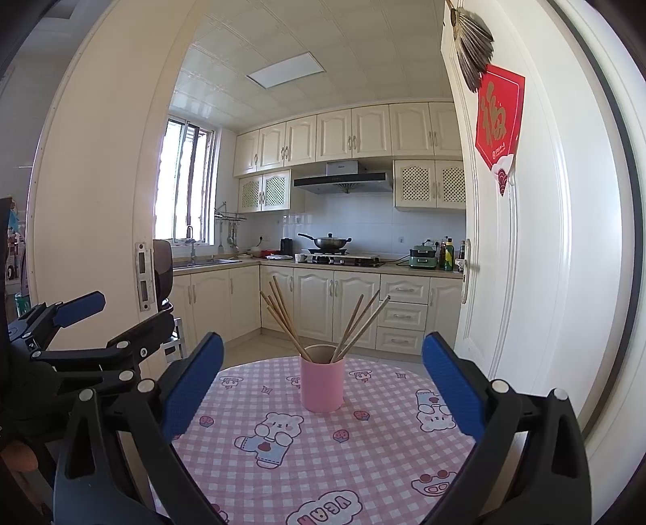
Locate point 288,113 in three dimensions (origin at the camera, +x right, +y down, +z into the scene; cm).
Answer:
(-35.0, -158.0, 228.8)

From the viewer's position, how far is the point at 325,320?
7.281 ft

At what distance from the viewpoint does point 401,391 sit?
454 millimetres

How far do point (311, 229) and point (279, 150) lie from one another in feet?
3.115

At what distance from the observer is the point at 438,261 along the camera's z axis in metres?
2.057

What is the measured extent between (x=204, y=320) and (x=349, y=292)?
1224 millimetres

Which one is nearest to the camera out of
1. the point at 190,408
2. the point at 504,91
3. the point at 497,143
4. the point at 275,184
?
the point at 190,408

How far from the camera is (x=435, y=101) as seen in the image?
1.759 metres

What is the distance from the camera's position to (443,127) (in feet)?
5.807

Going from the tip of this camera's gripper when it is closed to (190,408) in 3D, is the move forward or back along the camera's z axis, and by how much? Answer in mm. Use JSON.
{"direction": "back", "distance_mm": 57}

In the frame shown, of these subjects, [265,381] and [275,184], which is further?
[275,184]

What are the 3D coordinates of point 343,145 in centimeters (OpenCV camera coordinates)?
(20.1, -110.2, 216.6)

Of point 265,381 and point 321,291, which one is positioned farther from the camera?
point 321,291

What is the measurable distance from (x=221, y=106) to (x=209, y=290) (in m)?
1.794

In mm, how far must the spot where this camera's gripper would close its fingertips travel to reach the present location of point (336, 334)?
2155

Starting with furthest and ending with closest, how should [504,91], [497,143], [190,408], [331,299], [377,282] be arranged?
[331,299] → [377,282] → [497,143] → [504,91] → [190,408]

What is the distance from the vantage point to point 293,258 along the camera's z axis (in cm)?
260.5

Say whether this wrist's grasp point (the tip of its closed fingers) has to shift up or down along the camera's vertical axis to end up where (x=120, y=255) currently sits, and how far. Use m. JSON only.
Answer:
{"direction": "up", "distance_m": 0.051}

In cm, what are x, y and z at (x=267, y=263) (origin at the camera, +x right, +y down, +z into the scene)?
(-53.7, 0.7, 242.8)

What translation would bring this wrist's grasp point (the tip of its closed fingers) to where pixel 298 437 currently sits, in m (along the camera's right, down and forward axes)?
(-0.038, 0.242, 0.197)

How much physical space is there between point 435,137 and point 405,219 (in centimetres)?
87.0

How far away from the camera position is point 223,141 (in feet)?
8.350

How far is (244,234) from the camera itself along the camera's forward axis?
300.1 centimetres

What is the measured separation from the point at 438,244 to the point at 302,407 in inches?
86.78

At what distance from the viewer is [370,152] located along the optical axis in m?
2.067

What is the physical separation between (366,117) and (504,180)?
6.368ft
